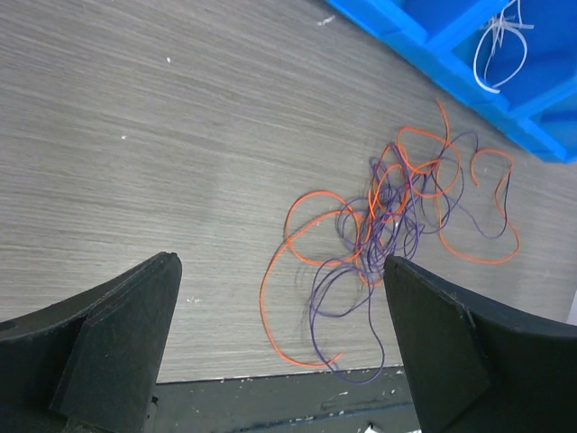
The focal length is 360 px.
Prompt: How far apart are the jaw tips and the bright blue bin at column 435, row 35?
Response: I'd put it at 29.1 cm.

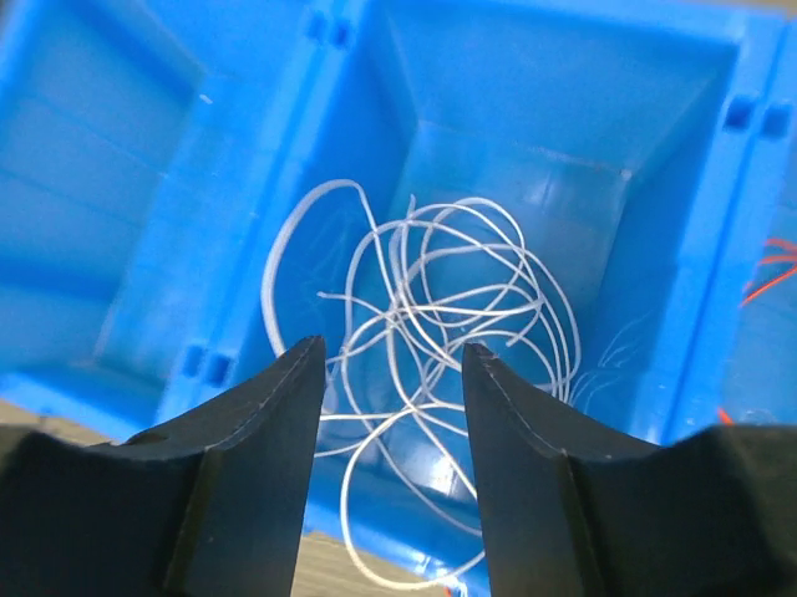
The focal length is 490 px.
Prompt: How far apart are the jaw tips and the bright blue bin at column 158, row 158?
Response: I'd put it at 23.7 cm.

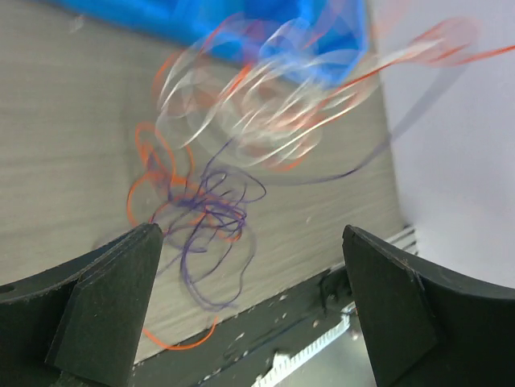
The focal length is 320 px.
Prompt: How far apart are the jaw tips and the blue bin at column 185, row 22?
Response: I'd put it at 30.2 cm.

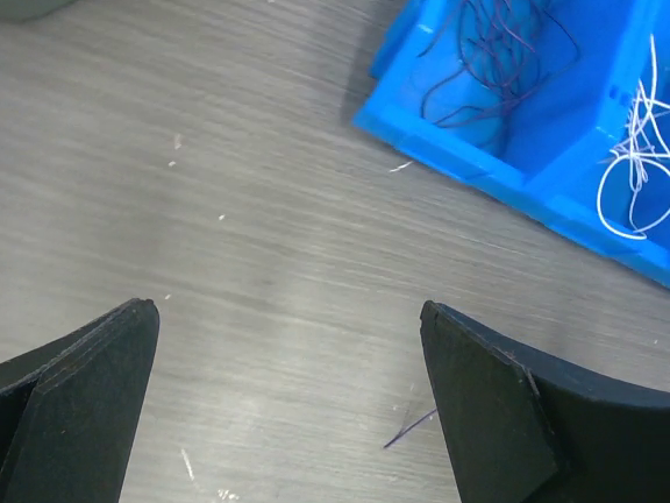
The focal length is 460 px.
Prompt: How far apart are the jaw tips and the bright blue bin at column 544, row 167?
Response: I'd put it at 27.6 cm.

